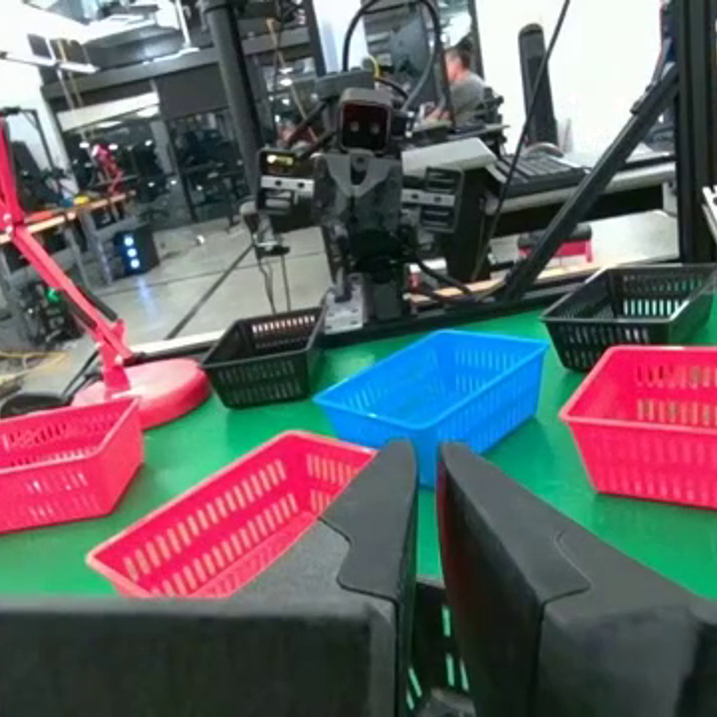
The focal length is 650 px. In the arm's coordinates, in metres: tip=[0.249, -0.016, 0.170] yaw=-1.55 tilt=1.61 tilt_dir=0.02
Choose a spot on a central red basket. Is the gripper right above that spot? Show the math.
Central red basket: at (202, 546)
Spot straight below the gripper: below the image
Error right in the image ≈ -0.137 m
Error up in the image ≈ 0.227 m
Image right, in the arm's axes = (cos(yaw), sin(yaw)) = (cos(-1.55), sin(-1.55)) = (0.021, -1.000)
Image up, in the arm's axes = (-sin(yaw), cos(yaw)) = (1.000, 0.021)
Move = error right × image right + error up × image up = -0.137 × (0.021, -1.000) + 0.227 × (1.000, 0.021) = (0.224, 0.142) m
Goal = tip + move = (0.249, -0.016) + (0.224, 0.142) = (0.473, 0.126) m
Distance to move = √(0.224² + 0.142²) = 0.265 m
Lined up (within 0.02 m)? 0.265 ≥ 0.02, so no
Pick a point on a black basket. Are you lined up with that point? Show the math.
Black basket: at (600, 321)
Spot straight below the gripper: below the image
Error right in the image ≈ 0.158 m
Error up in the image ≈ 0.405 m
Image right, in the arm's axes = (cos(yaw), sin(yaw)) = (cos(-1.55), sin(-1.55)) = (0.021, -1.000)
Image up, in the arm's axes = (-sin(yaw), cos(yaw)) = (1.000, 0.021)
Move = error right × image right + error up × image up = 0.158 × (0.021, -1.000) + 0.405 × (1.000, 0.021) = (0.408, -0.149) m
Goal = tip + move = (0.249, -0.016) + (0.408, -0.149) = (0.657, -0.165) m
Distance to move = √(0.408² + (-0.149)²) = 0.434 m
Lined up (within 0.02 m)? 0.434 ≥ 0.02, so no
